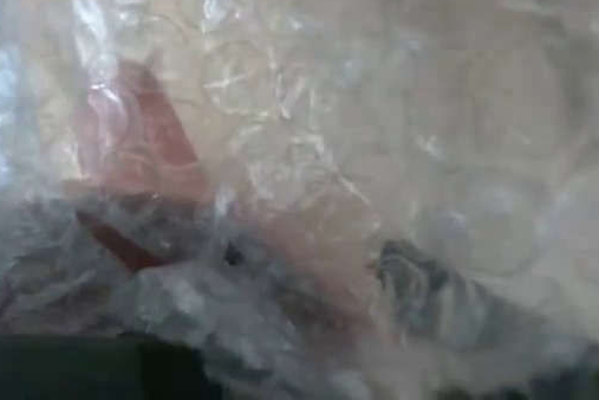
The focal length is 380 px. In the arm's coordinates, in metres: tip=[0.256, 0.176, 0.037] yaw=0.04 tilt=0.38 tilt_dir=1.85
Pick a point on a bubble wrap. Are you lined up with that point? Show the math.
Bubble wrap: pixel (213, 127)
Spot straight below the gripper: (323, 236)
Offset right in the picture ~ -0.045 m
Offset up in the picture ~ 0.044 m
Picture right, in the arm's axes = (cos(yaw), sin(yaw)) = (cos(0.04), sin(0.04)) = (0.999, 0.040)
Picture up, in the arm's axes = (-sin(yaw), cos(yaw)) = (-0.040, 0.999)
Move = offset right * picture right + offset up * picture up = -0.045 * (0.999, 0.040) + 0.044 * (-0.040, 0.999) = (-0.047, 0.042) m
New position = tip + move = (0.256, 0.176) + (-0.047, 0.042) = (0.209, 0.218) m
Length of the move = sqrt((-0.047)**2 + 0.042**2) = 0.063 m
Lined up (within 0.02 m)? 0.063 >= 0.02, so no
